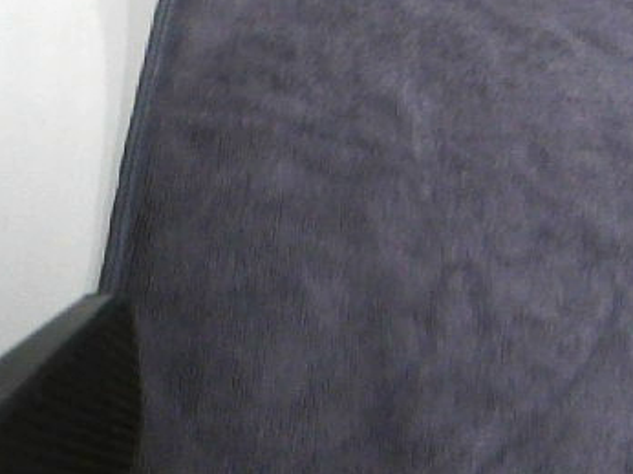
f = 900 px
[INFO] the towel at 514,231 horizontal side vs hand: Right
[INFO] remaining gripper advance to the towel at 514,231: 7.4 inches
